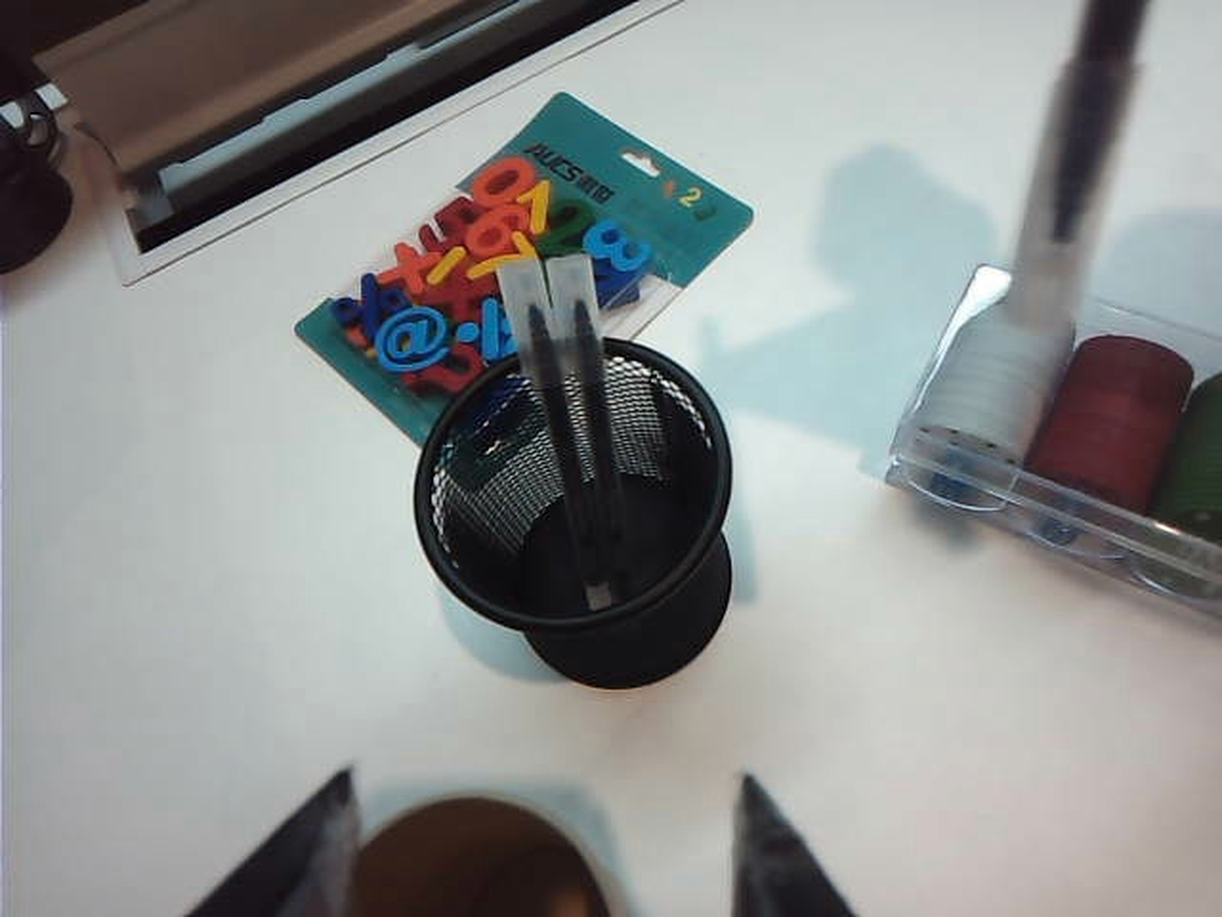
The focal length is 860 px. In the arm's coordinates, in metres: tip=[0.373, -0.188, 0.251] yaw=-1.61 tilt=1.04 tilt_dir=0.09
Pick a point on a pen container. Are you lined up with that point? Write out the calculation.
Pen container: pixel (489, 495)
Going straight down, the gripper lands at: (734, 912)
Gap right in the image ≈ -0.071 m
Gap up in the image ≈ 0.120 m
Image right, in the arm's axes = (cos(yaw), sin(yaw)) = (cos(-1.61), sin(-1.61)) = (-0.039, -0.999)
Image up, in the arm's axes = (-sin(yaw), cos(yaw)) = (0.999, -0.039)
Move = gap right * image right + gap up * image up = -0.071 * (-0.039, -0.999) + 0.120 * (0.999, -0.039) = (0.123, 0.066) m
Target = tip + move = (0.373, -0.188) + (0.123, 0.066) = (0.496, -0.122) m
Distance to move = sqrt(0.123^2 + 0.066^2) = 0.140 m
Lined up (within 0.02 m)? 0.140 >= 0.02, so no
